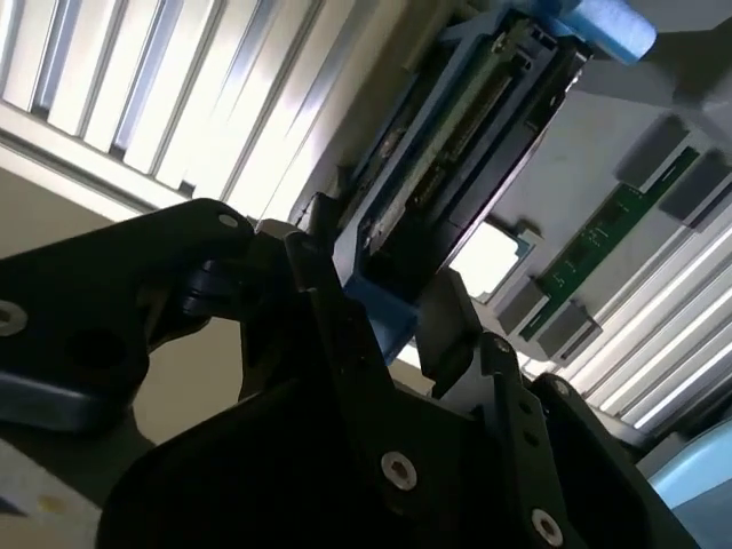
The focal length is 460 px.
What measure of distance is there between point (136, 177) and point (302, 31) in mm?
123

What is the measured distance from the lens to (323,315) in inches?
3.56

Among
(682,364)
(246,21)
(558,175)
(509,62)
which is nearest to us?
(509,62)

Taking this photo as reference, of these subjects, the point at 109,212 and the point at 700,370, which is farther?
the point at 700,370

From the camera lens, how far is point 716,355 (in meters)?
0.324

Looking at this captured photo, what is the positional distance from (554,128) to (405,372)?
17.8 centimetres

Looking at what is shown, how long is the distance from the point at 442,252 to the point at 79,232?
0.819 feet

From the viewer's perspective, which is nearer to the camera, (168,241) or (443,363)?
(168,241)

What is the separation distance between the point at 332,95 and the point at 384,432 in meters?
0.203

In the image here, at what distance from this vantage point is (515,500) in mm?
68

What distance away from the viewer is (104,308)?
71 millimetres

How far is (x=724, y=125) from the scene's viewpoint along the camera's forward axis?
11.0cm

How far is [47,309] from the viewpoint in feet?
0.216

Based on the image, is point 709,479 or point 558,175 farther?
point 709,479

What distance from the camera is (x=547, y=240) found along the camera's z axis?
0.886ft

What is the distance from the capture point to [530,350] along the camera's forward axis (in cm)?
31.0

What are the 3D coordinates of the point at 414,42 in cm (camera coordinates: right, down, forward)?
(2.5, -11.3, 22.2)

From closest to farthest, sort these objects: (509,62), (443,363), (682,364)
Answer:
(509,62) → (443,363) → (682,364)

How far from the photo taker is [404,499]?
0.062m

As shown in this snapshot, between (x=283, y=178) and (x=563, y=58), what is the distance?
0.188 meters

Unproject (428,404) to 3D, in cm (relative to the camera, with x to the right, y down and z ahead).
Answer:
(1.3, 2.7, 9.1)

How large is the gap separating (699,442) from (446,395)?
0.311 meters

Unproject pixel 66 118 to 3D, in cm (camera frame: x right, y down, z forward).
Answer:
(-15.9, -8.2, 24.0)
